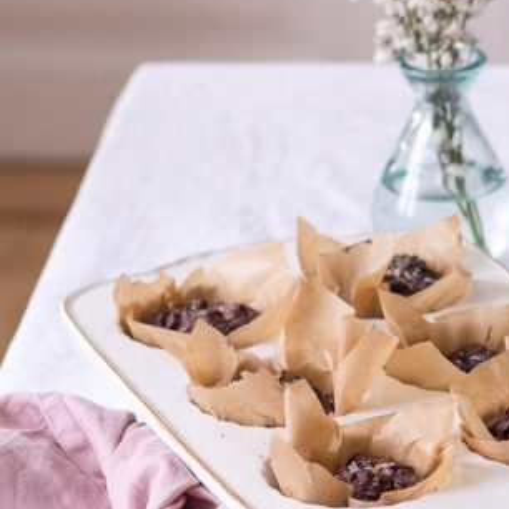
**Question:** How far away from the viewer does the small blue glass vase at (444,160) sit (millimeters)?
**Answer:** Around 1566 mm

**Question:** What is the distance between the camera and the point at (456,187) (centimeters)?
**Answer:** Around 156.6 cm

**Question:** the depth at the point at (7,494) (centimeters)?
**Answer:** Around 132.2 cm

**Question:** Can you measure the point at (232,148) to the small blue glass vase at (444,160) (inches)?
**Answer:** Around 9.9 in

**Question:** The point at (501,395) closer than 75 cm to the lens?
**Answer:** Nope

